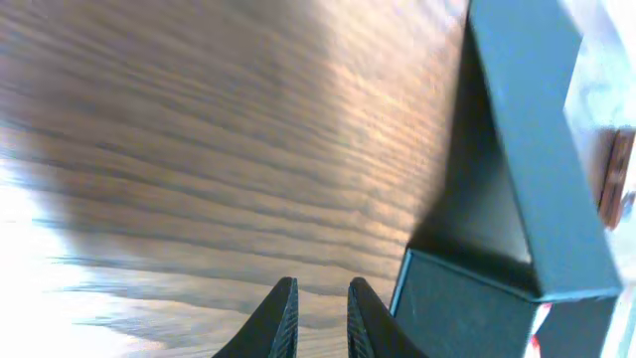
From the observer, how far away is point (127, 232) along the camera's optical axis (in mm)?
118

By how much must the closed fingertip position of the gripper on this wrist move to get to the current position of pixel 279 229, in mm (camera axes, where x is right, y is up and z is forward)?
(-19, 9, 62)

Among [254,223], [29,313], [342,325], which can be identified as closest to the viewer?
[29,313]

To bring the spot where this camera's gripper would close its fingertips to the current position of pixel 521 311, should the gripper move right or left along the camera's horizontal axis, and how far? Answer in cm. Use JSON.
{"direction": "right", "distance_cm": 10.3}

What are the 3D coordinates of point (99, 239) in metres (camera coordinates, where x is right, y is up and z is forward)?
(-0.078, -0.021, 0.113)

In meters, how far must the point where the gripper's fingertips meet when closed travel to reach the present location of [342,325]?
0.115

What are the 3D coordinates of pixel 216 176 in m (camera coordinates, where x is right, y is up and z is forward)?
(-0.043, 0.001, 0.134)

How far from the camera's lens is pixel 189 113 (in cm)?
12.4

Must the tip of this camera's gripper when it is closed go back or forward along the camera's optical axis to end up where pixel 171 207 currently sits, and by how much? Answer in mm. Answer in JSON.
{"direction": "forward", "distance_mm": 31}

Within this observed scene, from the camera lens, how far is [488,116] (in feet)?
0.839

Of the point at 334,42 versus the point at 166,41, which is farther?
the point at 334,42

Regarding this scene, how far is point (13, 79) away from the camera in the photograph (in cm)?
9.4

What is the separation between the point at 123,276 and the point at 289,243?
0.237 feet

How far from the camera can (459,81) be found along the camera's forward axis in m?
0.225

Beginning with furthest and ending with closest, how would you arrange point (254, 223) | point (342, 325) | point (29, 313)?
point (342, 325), point (254, 223), point (29, 313)

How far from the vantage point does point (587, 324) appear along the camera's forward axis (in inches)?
10.70

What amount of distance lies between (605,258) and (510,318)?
0.141m

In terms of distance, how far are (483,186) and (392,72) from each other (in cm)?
14.5

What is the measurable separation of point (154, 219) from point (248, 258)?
46 millimetres

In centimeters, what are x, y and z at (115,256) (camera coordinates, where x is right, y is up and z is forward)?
(-7.5, -2.8, 11.7)

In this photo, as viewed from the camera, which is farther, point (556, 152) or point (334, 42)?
point (556, 152)

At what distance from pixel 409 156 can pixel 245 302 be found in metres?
0.129

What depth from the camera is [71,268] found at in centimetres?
11.0

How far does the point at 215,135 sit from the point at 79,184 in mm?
49

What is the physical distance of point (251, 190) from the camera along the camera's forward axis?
0.145 m

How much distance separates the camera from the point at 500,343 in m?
0.167
